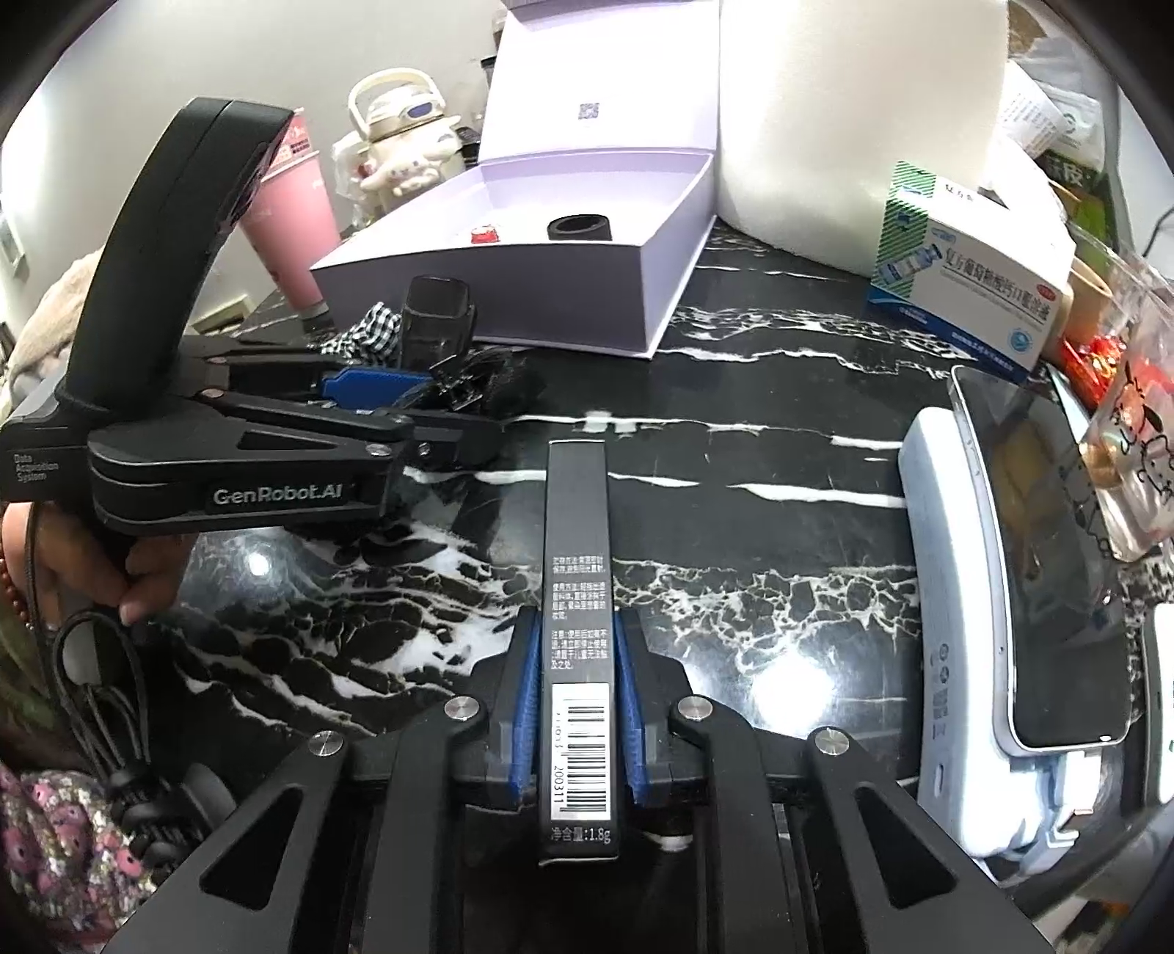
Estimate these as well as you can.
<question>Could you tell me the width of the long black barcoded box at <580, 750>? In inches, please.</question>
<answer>About 0.7 inches across.</answer>
